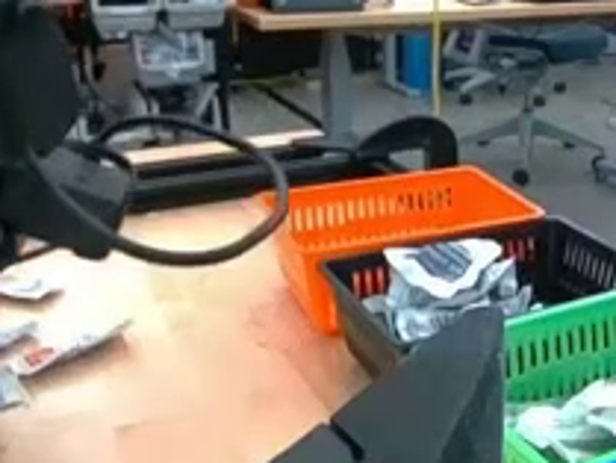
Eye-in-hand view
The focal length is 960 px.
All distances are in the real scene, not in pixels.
[request] Tell me how far it is between the spot at (517,125) and the spot at (305,417). Roughly is fine. Reply in plain English.
[reply] The straight-line distance between the spot at (517,125) and the spot at (305,417) is 283 cm.
[request] Can you tell how far the spot at (204,426) is from the camera? Roughly is fine. Reply in plain English.
[reply] The estimated depth of the spot at (204,426) from the camera is 48 cm.
[request] How far is the spot at (517,125) beyond the spot at (378,22) as seen from the camera? Roughly is fine. Reply in plain English.
[reply] The front-to-back separation from the spot at (378,22) back to the spot at (517,125) is 97 cm.
[request] Estimate the camera's range to the spot at (13,331). Roughly is fine. Reply in plain English.
[reply] From the viewpoint of this photo, the spot at (13,331) is 59 cm away.
[request] Report the depth value at the spot at (305,417). Roughly is fine. Reply in plain English.
[reply] The z-distance from the camera to the spot at (305,417) is 47 cm.
